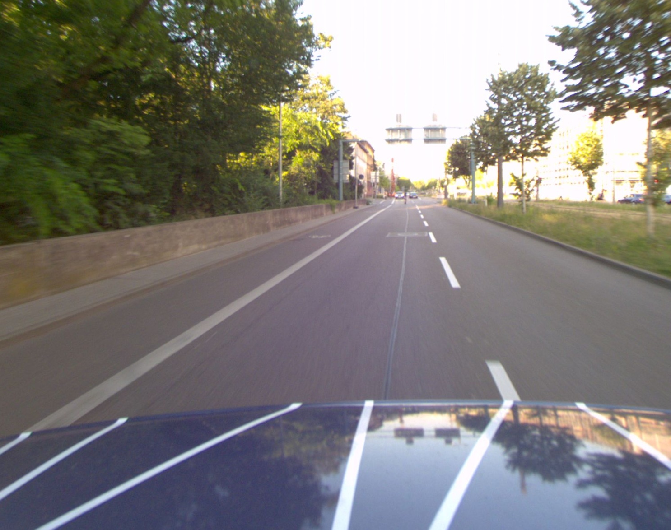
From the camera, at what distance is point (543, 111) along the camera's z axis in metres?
17.1

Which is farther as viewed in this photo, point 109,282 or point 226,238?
point 226,238

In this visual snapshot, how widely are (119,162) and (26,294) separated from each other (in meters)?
4.21

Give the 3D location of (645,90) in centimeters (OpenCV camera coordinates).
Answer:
(714, -397, 832)

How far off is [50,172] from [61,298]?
2891 millimetres

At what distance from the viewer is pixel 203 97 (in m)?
13.9

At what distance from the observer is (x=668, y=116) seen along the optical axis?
854 cm

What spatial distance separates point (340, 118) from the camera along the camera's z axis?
31016mm

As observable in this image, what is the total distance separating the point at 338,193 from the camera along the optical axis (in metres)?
35.3

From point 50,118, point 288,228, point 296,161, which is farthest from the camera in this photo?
point 296,161

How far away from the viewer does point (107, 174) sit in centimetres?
985

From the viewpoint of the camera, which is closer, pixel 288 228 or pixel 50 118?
pixel 50 118

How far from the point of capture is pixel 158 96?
1244 cm

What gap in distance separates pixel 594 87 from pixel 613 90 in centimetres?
105

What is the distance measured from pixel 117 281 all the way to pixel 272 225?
8357mm

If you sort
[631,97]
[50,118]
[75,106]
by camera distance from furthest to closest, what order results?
[75,106], [631,97], [50,118]

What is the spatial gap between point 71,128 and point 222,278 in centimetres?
557

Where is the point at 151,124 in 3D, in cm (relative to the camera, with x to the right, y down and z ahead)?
(-543, -423, 1221)

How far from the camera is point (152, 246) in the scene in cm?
889

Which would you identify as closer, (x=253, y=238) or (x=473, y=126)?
(x=253, y=238)

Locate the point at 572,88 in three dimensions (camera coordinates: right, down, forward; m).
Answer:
(5.38, -3.95, 8.33)

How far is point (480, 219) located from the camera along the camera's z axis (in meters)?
21.7

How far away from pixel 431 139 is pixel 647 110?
25281mm
